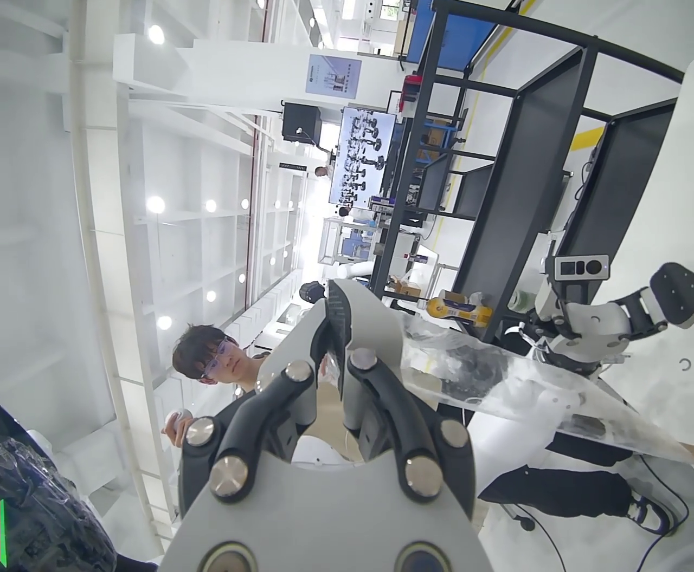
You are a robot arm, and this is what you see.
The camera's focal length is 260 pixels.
Is the spot at pixel <532, 161> or is the spot at pixel <555, 243> the farther one from the camera? Answer in a sentence.
=> The spot at pixel <555, 243> is the farther one.
Is the spot at pixel <590, 189> or is the spot at pixel <513, 263> the farther one from the camera? Answer in a sentence.
=> The spot at pixel <590, 189> is the farther one.
Is the spot at pixel <200, 533> or is the spot at pixel <608, 454> the farther one from the camera? Answer in a sentence.
=> The spot at pixel <608, 454> is the farther one.
What distance is the spot at pixel <548, 184> from the camera at? No need to be exact. Tell me briefly.
=> About 58 centimetres.
What is the direct line distance between the spot at pixel <608, 454> and the spot at pixel <200, 533>? No need to be exact. Answer in a sentence.
=> I'd say 122 centimetres.
